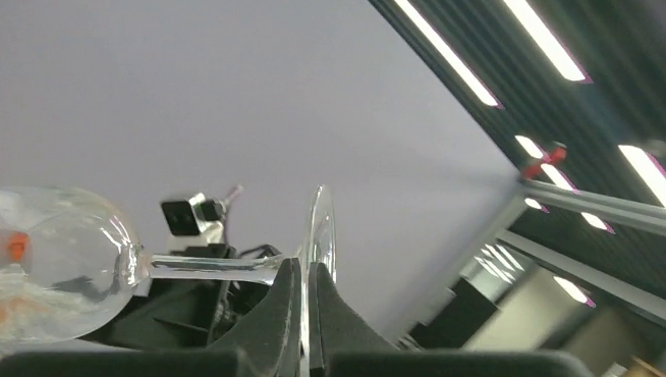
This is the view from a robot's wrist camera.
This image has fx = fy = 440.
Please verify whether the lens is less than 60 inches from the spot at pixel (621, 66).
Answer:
nope
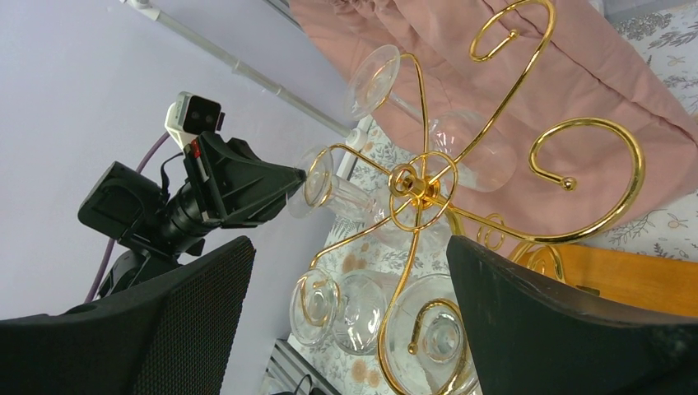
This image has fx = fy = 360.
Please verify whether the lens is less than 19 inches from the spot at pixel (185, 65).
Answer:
nope
